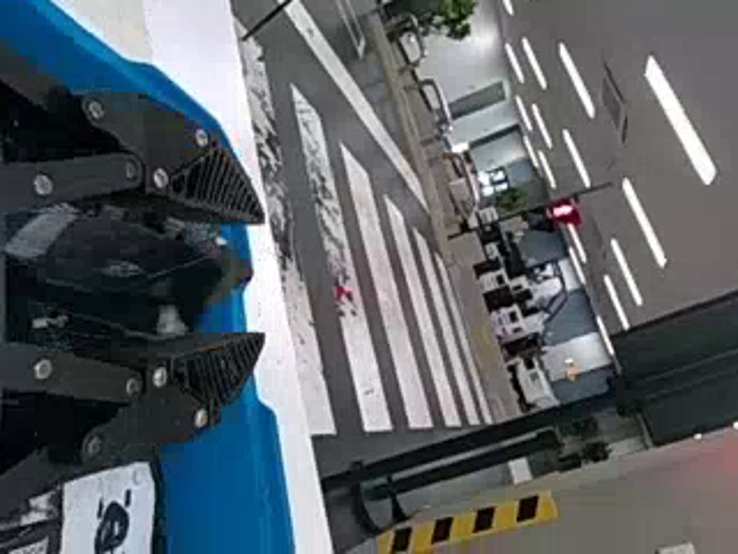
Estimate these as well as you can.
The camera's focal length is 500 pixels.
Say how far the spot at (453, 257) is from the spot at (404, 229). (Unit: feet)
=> Approximately 7.6 ft.
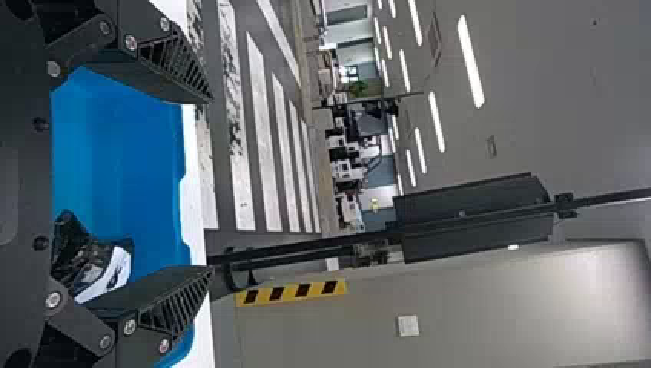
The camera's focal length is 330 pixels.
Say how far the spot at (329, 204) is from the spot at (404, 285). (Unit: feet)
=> Approximately 17.2 ft.
